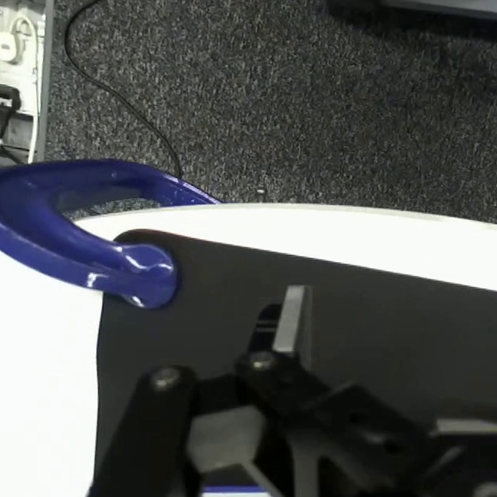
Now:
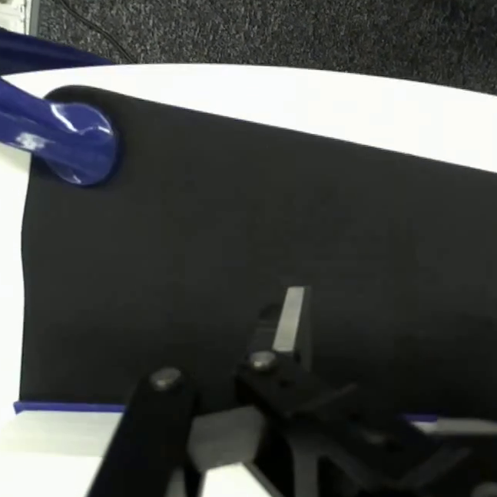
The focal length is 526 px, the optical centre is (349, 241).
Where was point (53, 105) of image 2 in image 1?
[122, 247]
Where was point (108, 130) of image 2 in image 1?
[169, 265]
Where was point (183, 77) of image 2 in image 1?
[230, 220]
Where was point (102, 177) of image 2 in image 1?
[164, 301]
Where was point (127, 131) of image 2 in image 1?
[184, 264]
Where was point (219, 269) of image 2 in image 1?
hidden
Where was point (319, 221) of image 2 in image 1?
[346, 331]
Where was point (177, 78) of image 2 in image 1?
[224, 221]
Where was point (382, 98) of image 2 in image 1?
[394, 233]
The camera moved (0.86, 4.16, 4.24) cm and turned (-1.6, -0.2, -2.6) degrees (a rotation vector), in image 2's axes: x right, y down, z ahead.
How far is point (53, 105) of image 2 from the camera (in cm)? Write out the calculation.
In image 1: (122, 247)
Lens distortion: small
Without the rotation = (122, 247) rotated by (1.6, 0.2, 2.6) degrees = (124, 222)
Parallax in y = 222 − 105 = 117 px
Pixels from centre = 222 − 241 = -19 px
Depth = (focal length × move down − pixels from centre × move ahead) ÷ parallax = (526 × 4.16 − (-19) × 4.24) ÷ 117 = (2188.16 − (-80.56)) ÷ 117 = 2268.72 ÷ 117 = 19.4 cm
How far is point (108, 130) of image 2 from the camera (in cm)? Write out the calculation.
In image 1: (169, 265)
Lens distortion: small
Without the rotation = (169, 265) rotated by (1.6, 0.2, 2.6) degrees = (171, 242)
Parallax in y = 242 − 130 = 112 px
Pixels from centre = 242 − 241 = 1 px
Depth = (focal length × move down − pixels from centre × move ahead) ÷ parallax = (526 × 4.16 − 1 × 4.24) ÷ 112 = (2188.16 − 4.24) ÷ 112 = 2183.92 ÷ 112 = 19.5 cm
